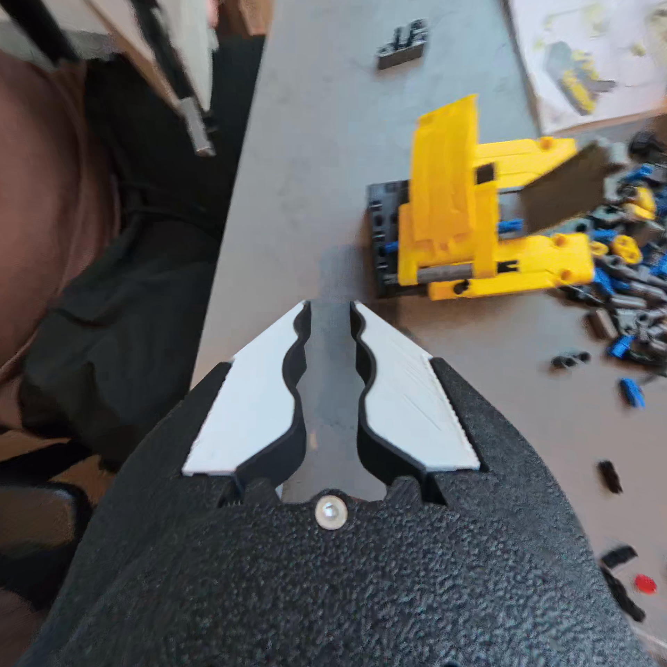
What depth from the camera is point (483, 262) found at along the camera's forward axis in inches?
4.49

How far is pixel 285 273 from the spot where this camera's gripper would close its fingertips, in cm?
4.1

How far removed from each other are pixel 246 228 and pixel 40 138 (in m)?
0.180

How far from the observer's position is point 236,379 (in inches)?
3.43

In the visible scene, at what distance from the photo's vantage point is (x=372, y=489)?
16.2cm

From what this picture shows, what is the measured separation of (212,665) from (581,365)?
7.79 inches

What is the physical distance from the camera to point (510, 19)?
169 mm

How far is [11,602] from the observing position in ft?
0.546

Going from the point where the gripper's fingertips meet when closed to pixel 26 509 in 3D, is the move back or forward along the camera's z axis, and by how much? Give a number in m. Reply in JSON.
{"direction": "forward", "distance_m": 0.021}

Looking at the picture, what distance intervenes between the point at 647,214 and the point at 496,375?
0.117 meters

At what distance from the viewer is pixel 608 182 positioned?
0.098 meters

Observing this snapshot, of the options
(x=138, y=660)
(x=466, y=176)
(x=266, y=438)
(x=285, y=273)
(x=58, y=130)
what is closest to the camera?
(x=138, y=660)

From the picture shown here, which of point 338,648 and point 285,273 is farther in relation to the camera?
point 285,273

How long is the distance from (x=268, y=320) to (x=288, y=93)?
14.3cm

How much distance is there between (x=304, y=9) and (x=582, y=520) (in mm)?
346

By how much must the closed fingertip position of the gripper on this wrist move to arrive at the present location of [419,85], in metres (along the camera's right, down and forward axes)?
(0.053, -0.138, 0.018)

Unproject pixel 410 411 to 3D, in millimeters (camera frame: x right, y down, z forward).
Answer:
(21, 21, 77)

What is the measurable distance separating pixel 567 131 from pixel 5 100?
0.366m

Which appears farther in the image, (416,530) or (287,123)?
(287,123)

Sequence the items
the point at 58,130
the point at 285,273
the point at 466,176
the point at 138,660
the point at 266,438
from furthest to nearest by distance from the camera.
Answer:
the point at 58,130, the point at 285,273, the point at 466,176, the point at 266,438, the point at 138,660

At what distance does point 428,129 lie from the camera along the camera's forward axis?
119mm

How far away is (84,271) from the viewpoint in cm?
21.7

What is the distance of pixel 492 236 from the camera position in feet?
0.363

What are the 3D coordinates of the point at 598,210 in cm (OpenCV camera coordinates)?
(14.7, -6.9, 15.6)

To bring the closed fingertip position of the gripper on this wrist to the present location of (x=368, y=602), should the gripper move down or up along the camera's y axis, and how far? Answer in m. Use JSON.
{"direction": "down", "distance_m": 0.054}

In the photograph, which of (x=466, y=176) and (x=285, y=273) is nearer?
(x=466, y=176)

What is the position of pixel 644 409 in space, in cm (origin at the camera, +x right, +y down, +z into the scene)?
(17.2, 4.2, 15.5)
